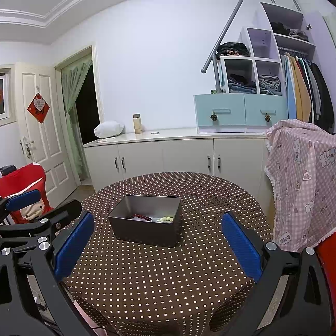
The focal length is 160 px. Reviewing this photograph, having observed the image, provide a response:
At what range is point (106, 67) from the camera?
147.1cm

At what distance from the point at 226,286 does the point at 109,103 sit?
73.53 inches

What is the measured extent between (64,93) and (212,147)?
7.423 ft

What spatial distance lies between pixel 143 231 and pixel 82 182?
250.0 cm

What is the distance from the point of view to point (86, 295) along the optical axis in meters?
0.179

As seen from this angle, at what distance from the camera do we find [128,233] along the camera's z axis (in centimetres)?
30.6

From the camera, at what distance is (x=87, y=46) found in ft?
4.611

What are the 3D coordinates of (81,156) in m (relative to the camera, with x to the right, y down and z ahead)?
(-1.432, -0.195, 2.387)

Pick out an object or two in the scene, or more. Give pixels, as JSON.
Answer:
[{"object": "red bracelet", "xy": [141, 217]}]

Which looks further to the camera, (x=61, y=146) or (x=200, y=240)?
(x=61, y=146)

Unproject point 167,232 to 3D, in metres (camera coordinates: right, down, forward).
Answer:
(0.000, 0.120, 0.283)

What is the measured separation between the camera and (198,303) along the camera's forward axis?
172 millimetres

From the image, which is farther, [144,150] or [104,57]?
[104,57]

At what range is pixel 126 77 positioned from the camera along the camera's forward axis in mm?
1466

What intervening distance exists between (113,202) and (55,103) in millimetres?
2180

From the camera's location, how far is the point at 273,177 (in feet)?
3.133

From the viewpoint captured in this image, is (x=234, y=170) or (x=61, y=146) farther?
(x=61, y=146)

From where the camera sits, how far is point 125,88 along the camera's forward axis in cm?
151.5
